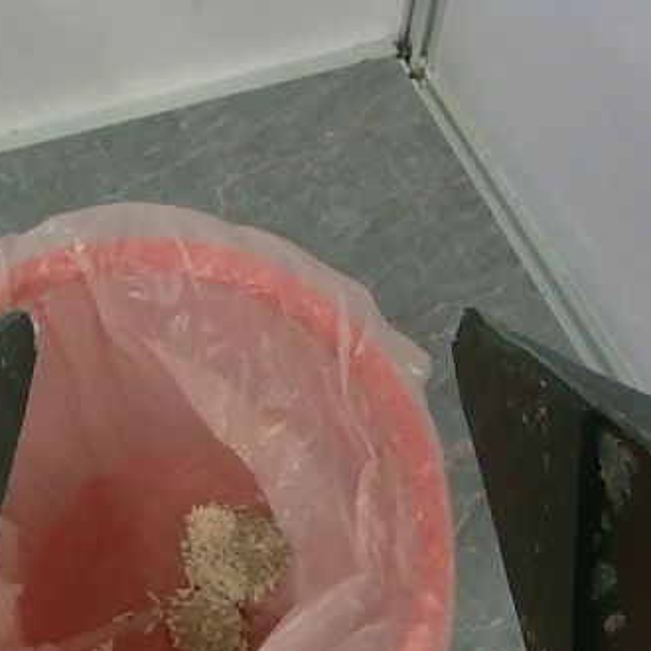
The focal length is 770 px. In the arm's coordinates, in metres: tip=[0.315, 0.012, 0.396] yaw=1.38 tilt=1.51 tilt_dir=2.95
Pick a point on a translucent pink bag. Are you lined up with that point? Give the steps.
Translucent pink bag: at (212, 365)
Going straight down, the gripper lands at: (273, 635)
Gap right in the picture ≈ -0.023 m
Gap up in the picture ≈ 0.092 m
Picture right, in the arm's axes = (cos(yaw), sin(yaw)) = (cos(1.38), sin(1.38)) = (0.190, 0.982)
Picture up, in the arm's axes = (-sin(yaw), cos(yaw)) = (-0.982, 0.190)
Move = gap right × picture right + gap up × picture up = -0.023 × (0.190, 0.982) + 0.092 × (-0.982, 0.190) = (-0.095, -0.005) m
Goal = tip + move = (0.315, 0.012) + (-0.095, -0.005) = (0.220, 0.007) m
Length of the move = √((-0.095)² + (-0.005)²) = 0.095 m
Lined up (within 0.02 m)? 0.095 ≥ 0.02, so no
